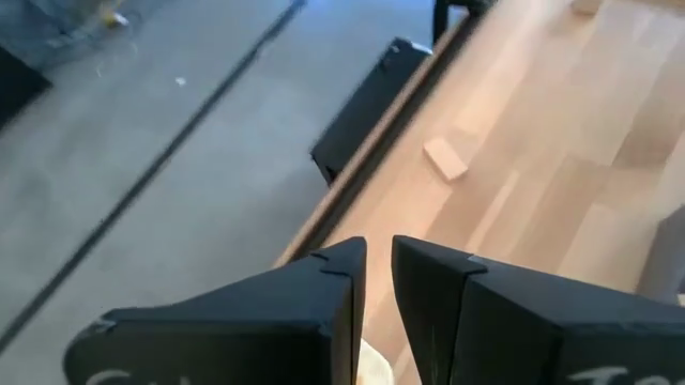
Of the point at column 93, row 275 and the point at column 413, row 25, which lies nearer to the camera?
the point at column 93, row 275
Of the point at column 29, row 101 and the point at column 576, row 45, which lies nearer to the camera?
the point at column 576, row 45
Of the point at column 450, row 94 and the point at column 186, row 174, which lies nearer to the camera?
the point at column 450, row 94
What's the distance from my viewpoint to the point at column 255, row 119? Round it. Don't use digits.
five feet
Determine the distance from the point at column 93, row 275 to the point at column 255, row 119. Round it. Don't use digits.
three feet
